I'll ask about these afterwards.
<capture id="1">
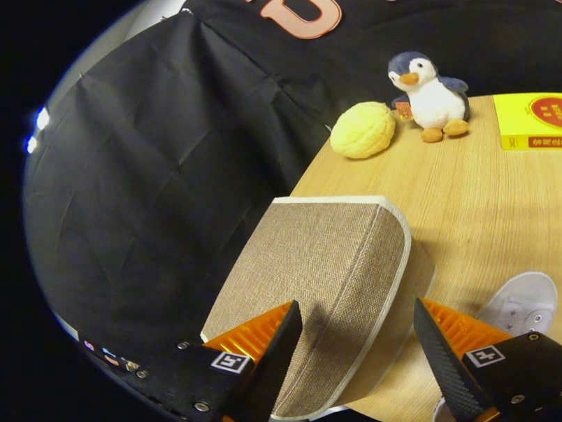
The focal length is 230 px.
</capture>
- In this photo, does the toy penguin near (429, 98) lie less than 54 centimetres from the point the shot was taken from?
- Yes.
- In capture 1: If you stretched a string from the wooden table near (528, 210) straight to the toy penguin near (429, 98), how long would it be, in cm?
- Roughly 30.4 centimetres.
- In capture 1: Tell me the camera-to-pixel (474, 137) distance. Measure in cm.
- Roughly 29.6 centimetres.
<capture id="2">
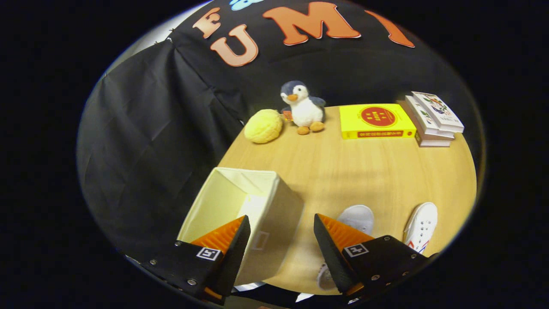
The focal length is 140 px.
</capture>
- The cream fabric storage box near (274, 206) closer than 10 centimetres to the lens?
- No.
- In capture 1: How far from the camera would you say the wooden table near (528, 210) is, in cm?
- Roughly 17.0 centimetres.
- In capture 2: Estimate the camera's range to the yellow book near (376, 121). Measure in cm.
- Roughly 35.7 centimetres.
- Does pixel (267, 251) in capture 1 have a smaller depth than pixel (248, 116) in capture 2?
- Yes.
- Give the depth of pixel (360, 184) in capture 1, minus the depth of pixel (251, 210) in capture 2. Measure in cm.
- 10.7 centimetres.
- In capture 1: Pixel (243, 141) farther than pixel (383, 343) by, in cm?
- Roughly 79.9 centimetres.
